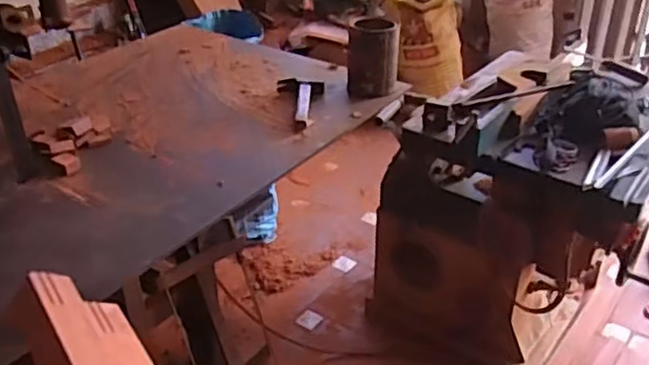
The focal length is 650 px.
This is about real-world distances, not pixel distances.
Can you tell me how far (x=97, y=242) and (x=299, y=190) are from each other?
1464 mm

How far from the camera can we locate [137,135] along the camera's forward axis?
1449mm

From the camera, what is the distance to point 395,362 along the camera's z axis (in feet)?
6.690

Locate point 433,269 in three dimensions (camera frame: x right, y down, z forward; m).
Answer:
(0.322, 0.256, 1.924)

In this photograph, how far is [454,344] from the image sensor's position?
193.7cm

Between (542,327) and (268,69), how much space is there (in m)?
1.090

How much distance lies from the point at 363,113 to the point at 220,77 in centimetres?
41.8

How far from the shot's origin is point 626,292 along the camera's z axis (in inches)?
82.31

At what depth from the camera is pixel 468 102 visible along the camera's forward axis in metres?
1.650

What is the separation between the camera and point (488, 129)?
144.8 centimetres

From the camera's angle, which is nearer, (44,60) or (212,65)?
(212,65)

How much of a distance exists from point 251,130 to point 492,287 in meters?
0.846

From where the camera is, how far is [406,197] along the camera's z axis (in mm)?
1901

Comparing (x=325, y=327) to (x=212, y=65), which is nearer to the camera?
(x=212, y=65)

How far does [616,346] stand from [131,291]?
136.9 centimetres

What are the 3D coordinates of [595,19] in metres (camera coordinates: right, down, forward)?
(1.107, -0.667, 2.659)

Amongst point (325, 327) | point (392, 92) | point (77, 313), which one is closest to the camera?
point (77, 313)

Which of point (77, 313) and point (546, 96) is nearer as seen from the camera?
point (77, 313)

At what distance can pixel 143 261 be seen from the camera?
1.109 meters

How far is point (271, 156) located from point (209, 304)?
0.440 m

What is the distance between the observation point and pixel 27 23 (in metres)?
1.169

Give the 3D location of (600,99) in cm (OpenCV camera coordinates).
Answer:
(62.4, -18.9, 147.6)

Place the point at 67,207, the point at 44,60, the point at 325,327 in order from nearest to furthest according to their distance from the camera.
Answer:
the point at 67,207 < the point at 325,327 < the point at 44,60
